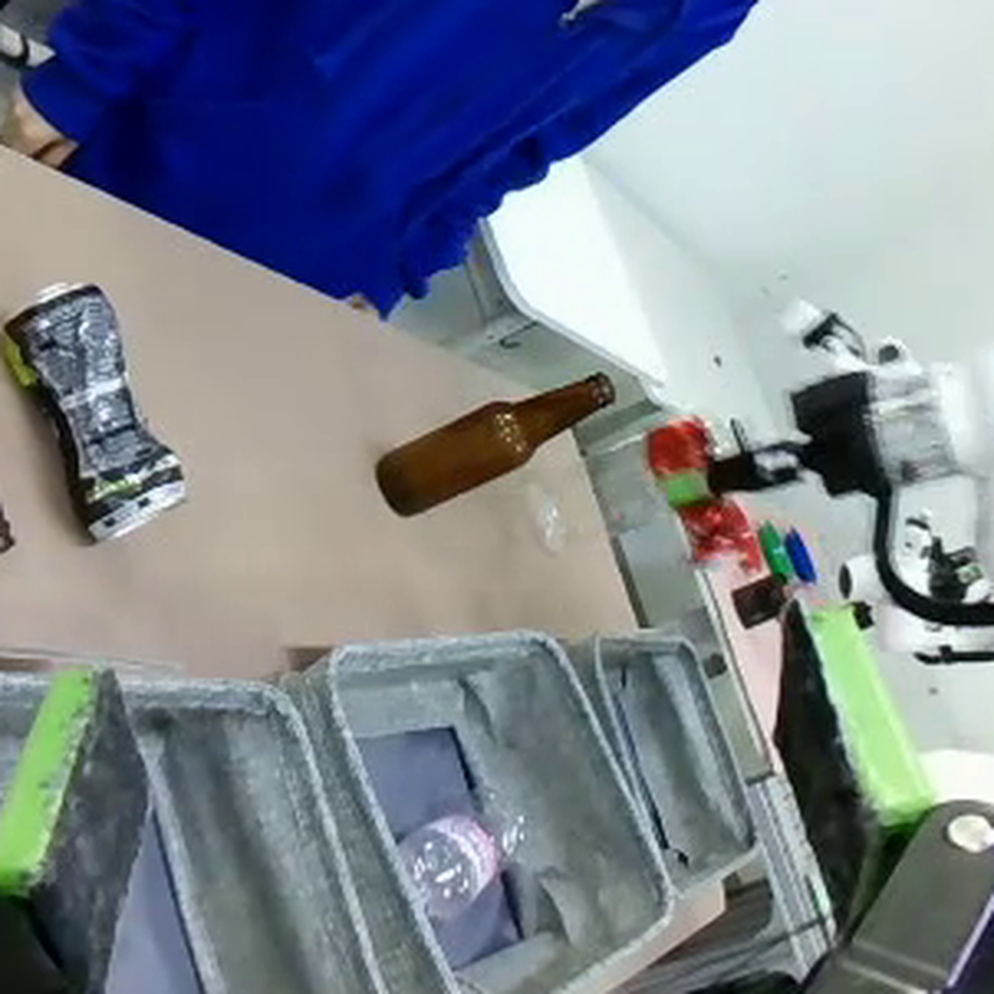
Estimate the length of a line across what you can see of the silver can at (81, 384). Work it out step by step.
Real size ≈ 12.7 cm
Endpoints: (43, 296), (143, 526)
Size in pixels = √((143 - 43)² + (526 - 296)²) = 251 px
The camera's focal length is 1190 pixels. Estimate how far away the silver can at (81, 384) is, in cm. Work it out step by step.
Distance from the camera = focal length × real size / size in pixels = 1190 × 12.7 / 251 = 60.2 cm
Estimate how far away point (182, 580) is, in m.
0.66
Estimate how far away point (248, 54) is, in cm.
96.7
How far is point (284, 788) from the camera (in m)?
0.55
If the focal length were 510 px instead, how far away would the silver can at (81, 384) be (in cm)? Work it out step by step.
Distance from the camera = focal length × real size / size in pixels = 510 × 12.7 / 251 = 25.8 cm
